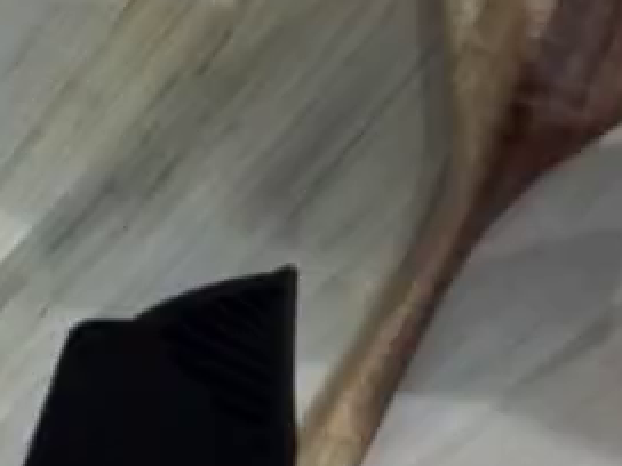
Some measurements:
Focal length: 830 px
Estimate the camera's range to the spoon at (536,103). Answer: 18.8 centimeters
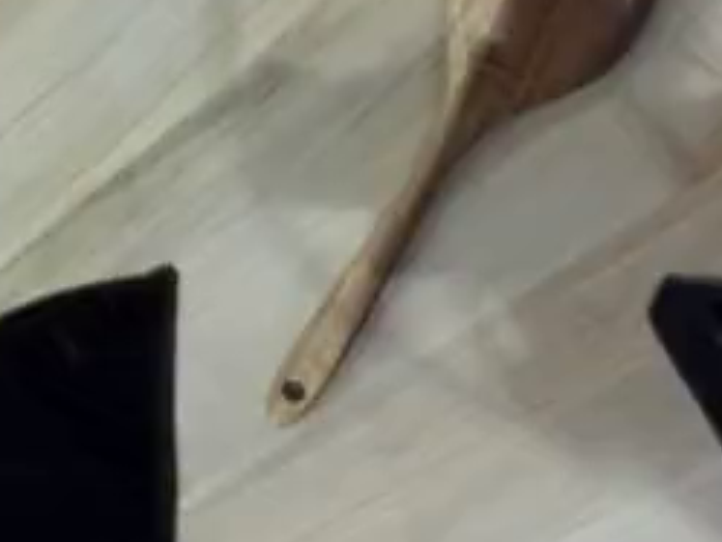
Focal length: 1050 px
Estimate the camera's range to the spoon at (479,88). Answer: 39.9 centimeters
